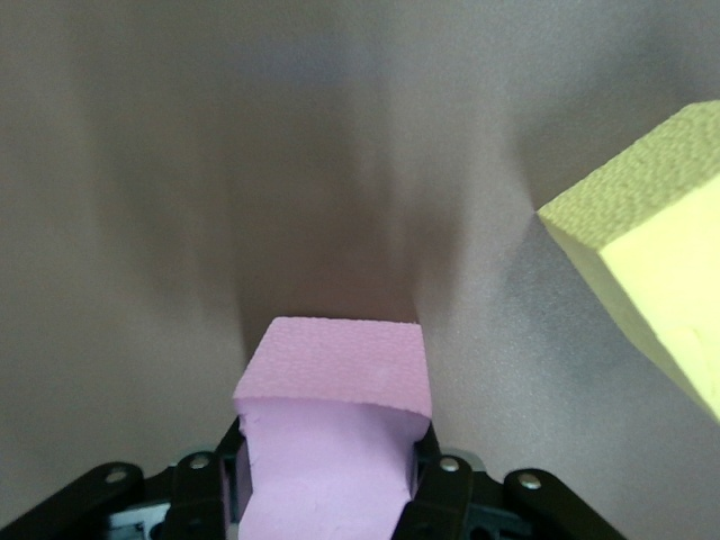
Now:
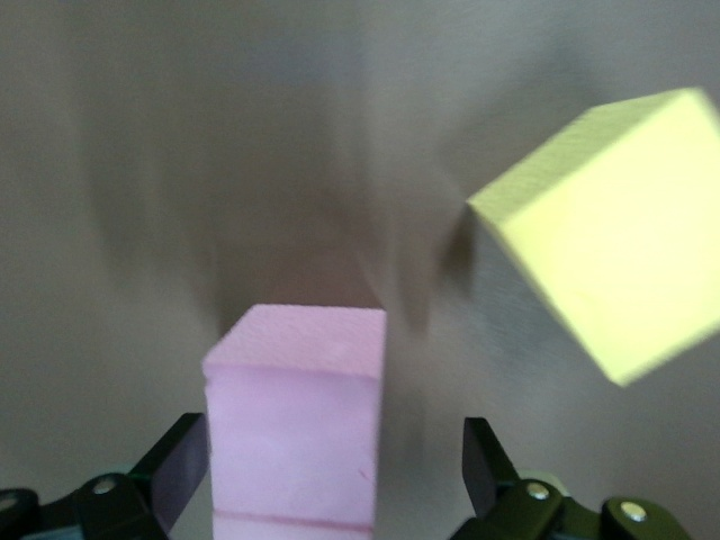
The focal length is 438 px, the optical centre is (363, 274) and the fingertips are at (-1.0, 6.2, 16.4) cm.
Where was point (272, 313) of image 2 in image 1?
[297, 328]
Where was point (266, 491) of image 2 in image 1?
out of view
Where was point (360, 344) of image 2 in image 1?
[402, 369]
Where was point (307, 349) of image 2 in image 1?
[346, 375]
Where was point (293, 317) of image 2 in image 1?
[321, 333]
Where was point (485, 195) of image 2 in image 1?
[562, 206]
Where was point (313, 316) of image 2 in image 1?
[343, 332]
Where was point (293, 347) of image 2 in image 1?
[330, 372]
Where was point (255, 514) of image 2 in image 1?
out of view
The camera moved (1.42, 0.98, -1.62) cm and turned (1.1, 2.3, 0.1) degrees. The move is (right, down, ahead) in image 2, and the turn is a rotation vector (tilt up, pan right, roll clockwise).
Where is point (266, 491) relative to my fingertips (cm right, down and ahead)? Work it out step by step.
Match in image 1: out of view, so can't triangulate
Depth ≈ 14.5 cm
Right of the camera = (x - centre x) × depth / focal length = (266 - 363) × 14.5 / 438 = -3.2 cm
Down from the camera = (y - centre y) × depth / focal length = (491 - 274) × 14.5 / 438 = 7.2 cm
Offset = (right, down, depth) - fingertips = (-3.2, 7.2, 14.5) - (-1.0, 6.2, 16.4) = (-2.2, 1.0, -1.9) cm
Between the fingers? maybe
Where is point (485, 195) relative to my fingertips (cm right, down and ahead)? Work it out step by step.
Match in image 1: (562, 206)
Lens distortion: small
Corrected for the turn = (562, 206) rotated by (-1.1, -2.3, -0.1) degrees = (541, 215)
Parallax in x = 541 - 485 = 56 px
Pixels from centre = 541 - 363 = 178 px
Depth = (focal length × move right - pixels from centre × move ahead) / parallax = (438 × 1.42 - 178 × (-1.62)) / 56 = (621.96 - (-288.36)) / 56 = 910.32 / 56 = 16.3 cm
Right of the camera = (x - centre x) × depth / focal length = (485 - 363) × 16.3 / 438 = 4.5 cm
Down from the camera = (y - centre y) × depth / focal length = (195 - 274) × 16.3 / 438 = -2.9 cm
Offset = (right, down, depth) - fingertips = (4.5, -2.9, 16.3) - (-1.0, 6.2, 16.4) = (5.5, -9.1, -0.1) cm
Between the fingers? no
